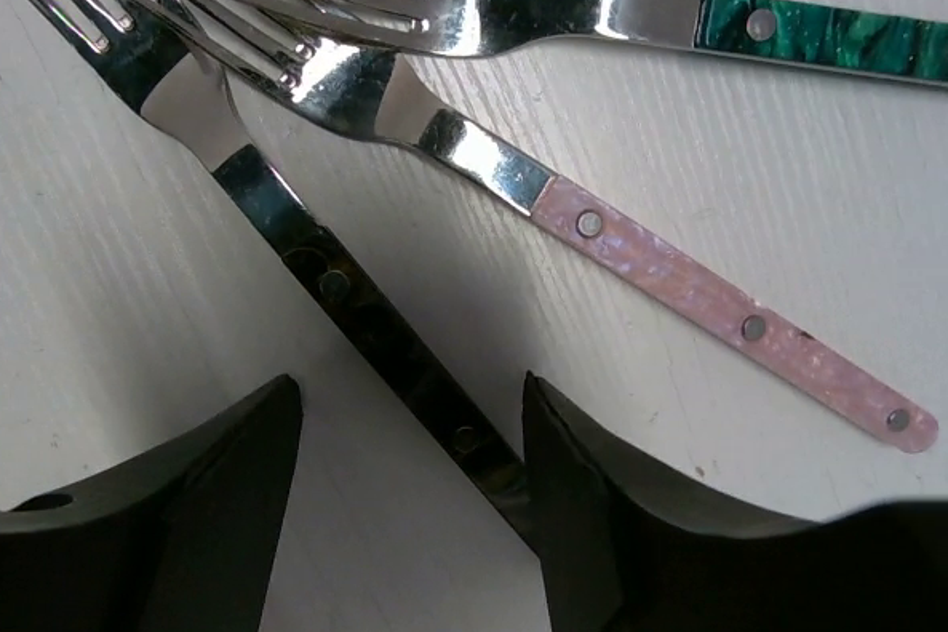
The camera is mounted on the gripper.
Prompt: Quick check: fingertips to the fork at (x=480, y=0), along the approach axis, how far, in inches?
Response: 2.1 in

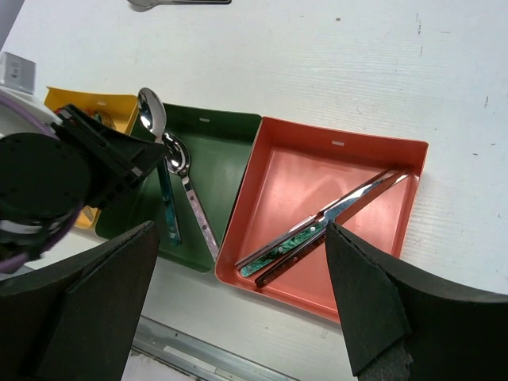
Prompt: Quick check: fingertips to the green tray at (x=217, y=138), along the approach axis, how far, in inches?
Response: 10.6 in

